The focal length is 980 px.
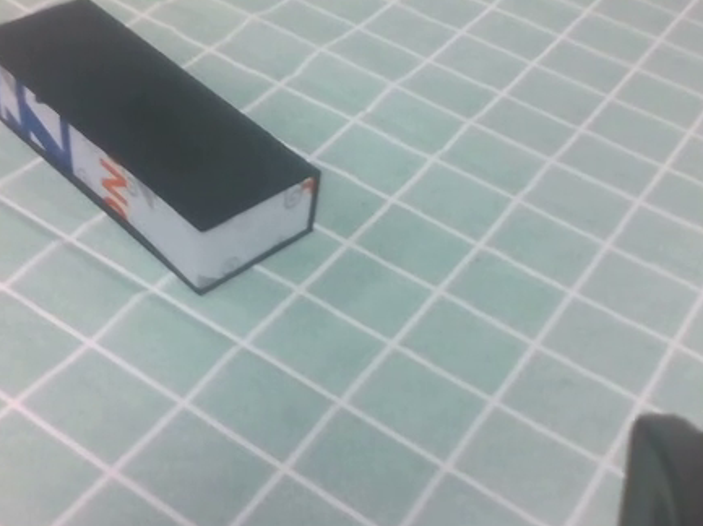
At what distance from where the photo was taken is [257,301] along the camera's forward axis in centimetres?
43.1

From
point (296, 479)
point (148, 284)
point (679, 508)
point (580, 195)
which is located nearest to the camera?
point (679, 508)

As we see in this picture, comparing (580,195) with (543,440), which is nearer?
(543,440)

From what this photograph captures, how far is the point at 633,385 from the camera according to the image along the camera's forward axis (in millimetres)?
424

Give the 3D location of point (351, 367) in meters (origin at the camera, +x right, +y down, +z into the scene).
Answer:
(0.000, 0.044, 0.410)

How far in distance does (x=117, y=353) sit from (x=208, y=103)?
0.417ft

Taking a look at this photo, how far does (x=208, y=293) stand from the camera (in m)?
0.431

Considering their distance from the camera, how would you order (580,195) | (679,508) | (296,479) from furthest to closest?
(580,195) > (296,479) > (679,508)

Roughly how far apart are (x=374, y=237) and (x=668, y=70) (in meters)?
0.261

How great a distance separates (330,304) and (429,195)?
0.325ft

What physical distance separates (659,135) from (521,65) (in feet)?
0.307

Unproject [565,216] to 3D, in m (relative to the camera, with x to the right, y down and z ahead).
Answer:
(0.109, -0.023, 0.504)

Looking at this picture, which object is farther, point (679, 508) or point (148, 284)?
point (148, 284)

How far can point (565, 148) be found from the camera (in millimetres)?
549

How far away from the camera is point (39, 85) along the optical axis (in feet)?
1.471

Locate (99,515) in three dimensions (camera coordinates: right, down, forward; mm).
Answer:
(-89, 89, 343)

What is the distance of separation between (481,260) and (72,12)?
0.774 ft

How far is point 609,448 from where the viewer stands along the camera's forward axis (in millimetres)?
396

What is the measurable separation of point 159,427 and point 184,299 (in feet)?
0.229

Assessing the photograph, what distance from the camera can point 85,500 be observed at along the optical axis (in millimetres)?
347

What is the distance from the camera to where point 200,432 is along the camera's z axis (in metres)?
0.376

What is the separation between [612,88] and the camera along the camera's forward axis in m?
0.601
